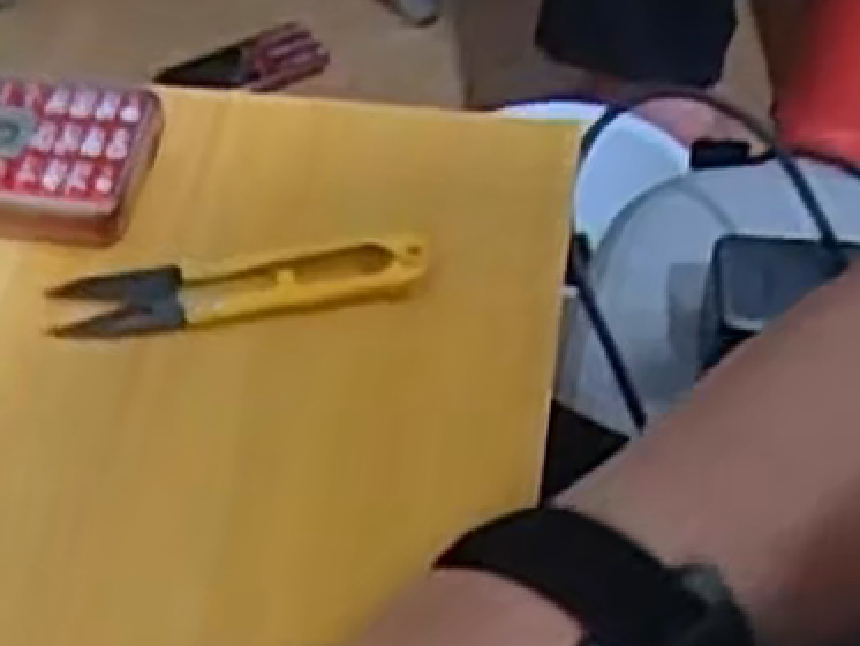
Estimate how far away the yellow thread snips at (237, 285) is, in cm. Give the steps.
Edges: (59, 312), (427, 267)
True size ≈ 10.5 cm
Apparent size = √((427 - 59)² + (312 - 267)²) = 371 px
Focal length ≈ 1780 px
Distance from the camera = focal length × true size / apparent size = 1780 × 10.5 / 371 = 50.4 cm
